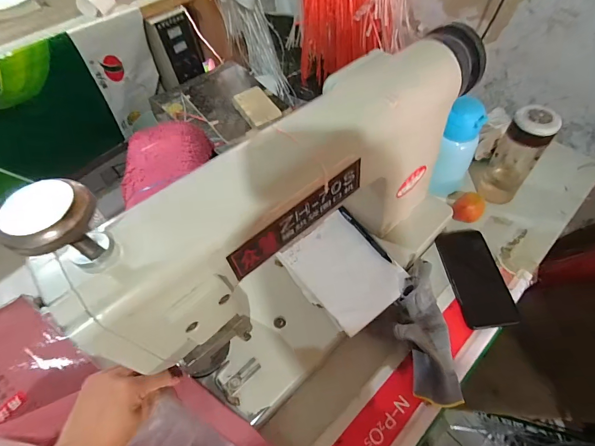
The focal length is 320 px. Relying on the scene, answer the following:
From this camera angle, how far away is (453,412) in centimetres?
96.3

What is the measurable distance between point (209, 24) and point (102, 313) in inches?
71.60

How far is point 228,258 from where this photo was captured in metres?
0.28

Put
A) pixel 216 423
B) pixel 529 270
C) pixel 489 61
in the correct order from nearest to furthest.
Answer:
pixel 216 423
pixel 529 270
pixel 489 61

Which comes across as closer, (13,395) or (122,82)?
(13,395)

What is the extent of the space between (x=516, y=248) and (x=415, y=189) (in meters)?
0.22

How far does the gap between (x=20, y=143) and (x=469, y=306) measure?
160.1 cm

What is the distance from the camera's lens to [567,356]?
2.802 ft

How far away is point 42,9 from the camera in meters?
1.19

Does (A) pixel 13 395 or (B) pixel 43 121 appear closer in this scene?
(A) pixel 13 395

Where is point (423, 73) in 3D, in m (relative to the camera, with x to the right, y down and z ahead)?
(0.156, -0.183, 0.391)

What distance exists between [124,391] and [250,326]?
0.516 ft

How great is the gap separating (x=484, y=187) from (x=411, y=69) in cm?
32.2

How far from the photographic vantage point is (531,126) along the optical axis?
463mm

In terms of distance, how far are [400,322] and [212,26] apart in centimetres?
176.7

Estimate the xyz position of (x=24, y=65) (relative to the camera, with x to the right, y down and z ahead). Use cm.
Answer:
(-86.7, -50.1, 111.2)

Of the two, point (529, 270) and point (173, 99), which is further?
point (173, 99)

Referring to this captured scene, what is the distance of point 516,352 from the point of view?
2.558ft

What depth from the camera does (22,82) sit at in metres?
1.15

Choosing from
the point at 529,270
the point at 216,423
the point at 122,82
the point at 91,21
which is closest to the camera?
the point at 216,423

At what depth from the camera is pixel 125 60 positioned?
131.4cm

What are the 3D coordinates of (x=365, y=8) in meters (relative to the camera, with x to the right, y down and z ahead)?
(0.167, -0.514, 0.778)

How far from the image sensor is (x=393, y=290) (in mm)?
447
